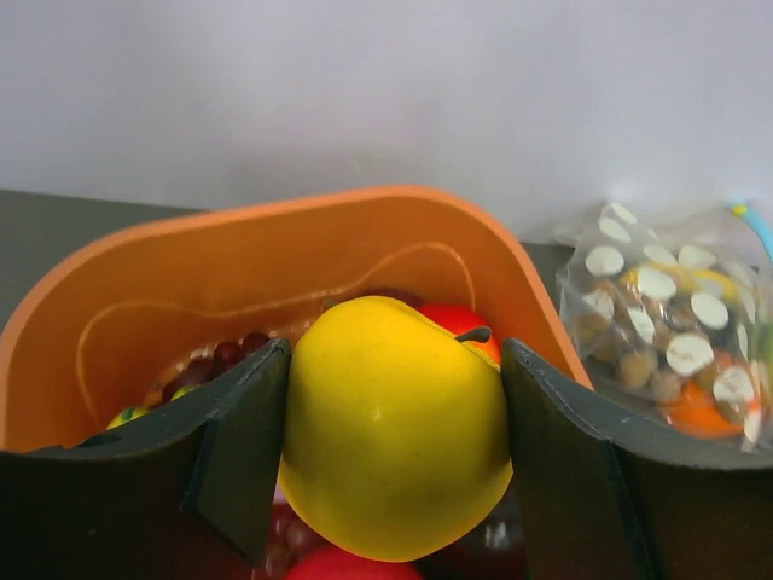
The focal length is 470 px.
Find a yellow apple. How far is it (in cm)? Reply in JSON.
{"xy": [393, 428], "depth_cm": 11.3}
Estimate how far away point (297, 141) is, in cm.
37.6
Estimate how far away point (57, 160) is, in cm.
40.2
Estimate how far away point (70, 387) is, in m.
0.25
